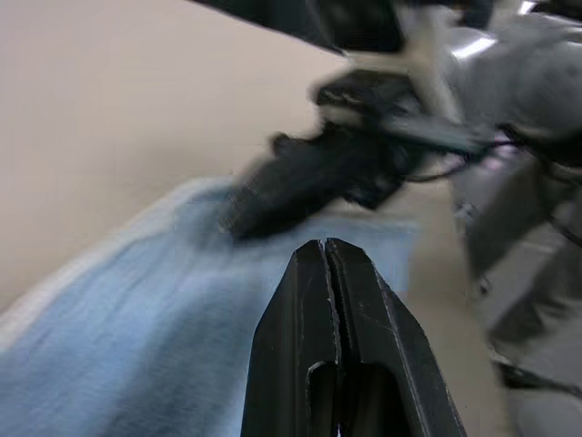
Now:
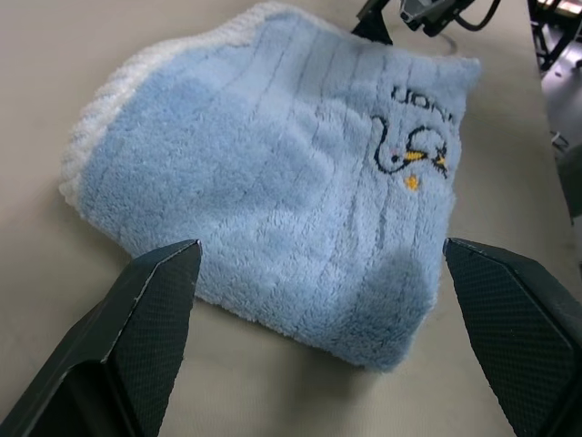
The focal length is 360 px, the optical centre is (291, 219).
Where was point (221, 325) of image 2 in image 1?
out of view
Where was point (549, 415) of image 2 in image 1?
on the gripper
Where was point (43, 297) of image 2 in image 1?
out of view
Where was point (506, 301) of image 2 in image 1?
on the gripper
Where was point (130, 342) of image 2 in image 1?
on the gripper
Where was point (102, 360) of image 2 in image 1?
on the gripper
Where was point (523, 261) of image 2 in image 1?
on the gripper
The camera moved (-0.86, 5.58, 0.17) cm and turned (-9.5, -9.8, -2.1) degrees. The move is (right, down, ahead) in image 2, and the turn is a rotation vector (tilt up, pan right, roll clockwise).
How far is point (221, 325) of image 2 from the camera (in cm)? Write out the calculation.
In image 1: out of view, so can't triangulate
Depth by eye ≈ 10.7 cm
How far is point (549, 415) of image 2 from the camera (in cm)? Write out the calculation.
In image 1: it moves with the camera, so can't triangulate
Depth by eye ≈ 6.0 cm
